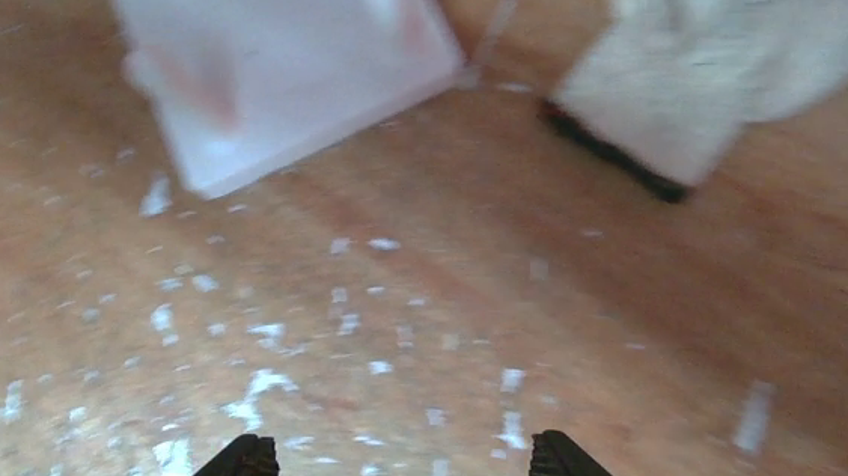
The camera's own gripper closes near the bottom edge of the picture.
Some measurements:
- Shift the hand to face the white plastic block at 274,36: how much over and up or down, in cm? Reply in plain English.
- You'd go 5.5 centimeters left and 4.6 centimeters up.
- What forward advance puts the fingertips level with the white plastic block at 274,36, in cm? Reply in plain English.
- 18.4 centimeters from the fingertips.
